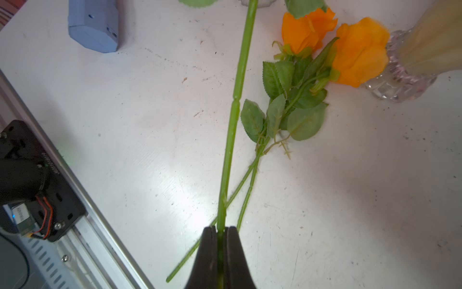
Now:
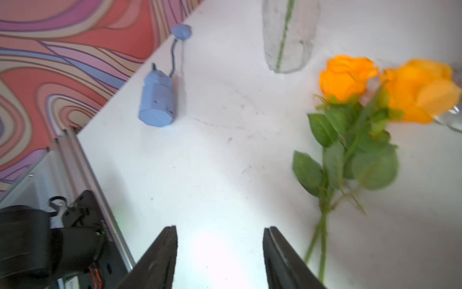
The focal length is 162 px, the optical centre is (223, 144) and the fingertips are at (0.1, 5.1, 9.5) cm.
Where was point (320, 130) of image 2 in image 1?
[271, 81]
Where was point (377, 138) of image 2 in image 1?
[316, 95]
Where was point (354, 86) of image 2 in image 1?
[309, 37]
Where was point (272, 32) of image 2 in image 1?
out of view
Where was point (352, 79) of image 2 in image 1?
[309, 30]
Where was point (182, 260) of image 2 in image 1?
[133, 190]
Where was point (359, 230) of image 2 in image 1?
[281, 170]
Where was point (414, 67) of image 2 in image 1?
[364, 27]
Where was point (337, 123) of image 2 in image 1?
[283, 76]
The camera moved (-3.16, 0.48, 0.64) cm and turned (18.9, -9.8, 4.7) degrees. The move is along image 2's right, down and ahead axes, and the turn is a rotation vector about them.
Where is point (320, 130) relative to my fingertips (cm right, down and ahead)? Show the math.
Match in image 1: (271, 81)
Lens distortion: small
Without the rotation = (271, 81) rotated by (-18.9, 9.8, -4.7) degrees = (295, 131)
Parallax in x = 295 - 320 = -25 px
Pixels from centre = 295 - 223 = 72 px
Depth = (focal length · move right - pixels from centre · move ahead) / parallax = (162 · (-3.16) - 72 · 0.64) / (-25) = (-511.92 - 46.08) / (-25) = -558 / (-25) = 22.3 cm
Right of the camera ≈ 13.5 cm
Down from the camera ≈ -1.7 cm
From the fingertips = (right, down, depth) - fingertips = (13.5, -1.7, 22.3) - (0.1, 5.1, 9.5) = (13.4, -6.8, 12.8) cm
Between the fingers? no
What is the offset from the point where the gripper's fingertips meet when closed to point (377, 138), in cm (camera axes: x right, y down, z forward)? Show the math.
Match in image 1: (316, 95)
Lens distortion: small
Without the rotation = (316, 95) rotated by (-18.9, 9.8, -4.7) degrees = (348, 138)
Parallax in x = 348 - 377 = -29 px
Pixels from centre = 348 - 223 = 125 px
Depth = (focal length · move right - pixels from centre · move ahead) / parallax = (162 · (-3.16) - 125 · 0.64) / (-29) = (-511.92 - 80) / (-29) = -591.92 / (-29) = 20.4 cm
Right of the camera ≈ 19.6 cm
Down from the camera ≈ -0.7 cm
From the fingertips = (right, down, depth) - fingertips = (19.6, -0.7, 20.4) - (0.1, 5.1, 9.5) = (19.5, -5.8, 10.9) cm
Between the fingers? no
